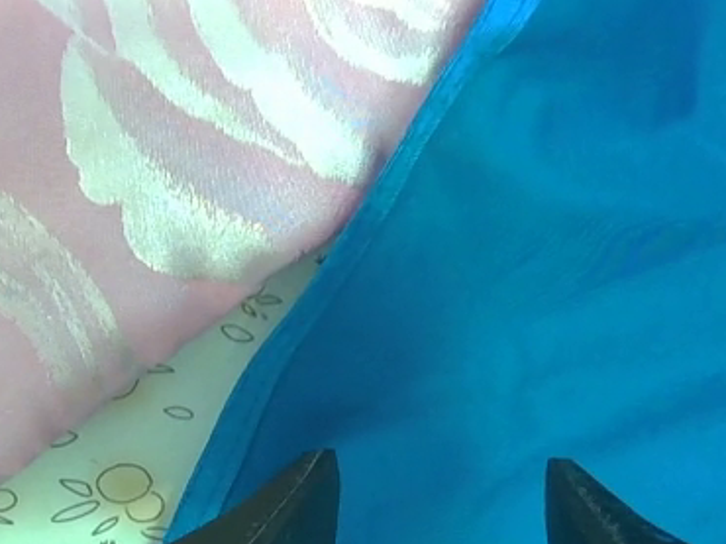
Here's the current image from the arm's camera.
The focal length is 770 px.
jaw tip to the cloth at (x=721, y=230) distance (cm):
10
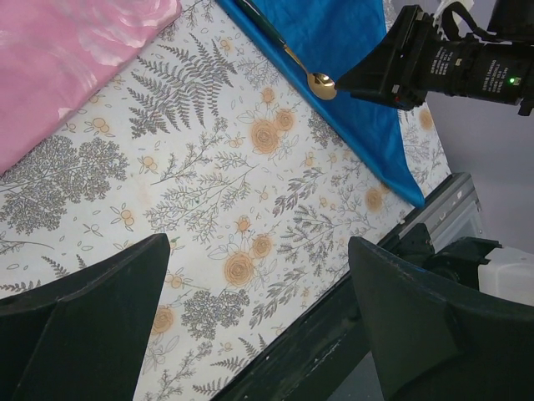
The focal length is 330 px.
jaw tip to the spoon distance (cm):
38
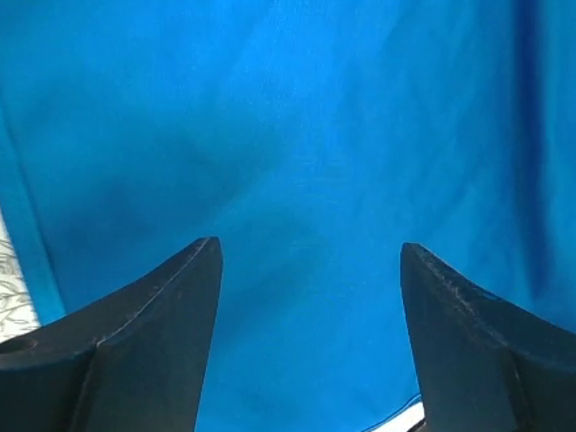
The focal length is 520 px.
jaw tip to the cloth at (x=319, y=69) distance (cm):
7
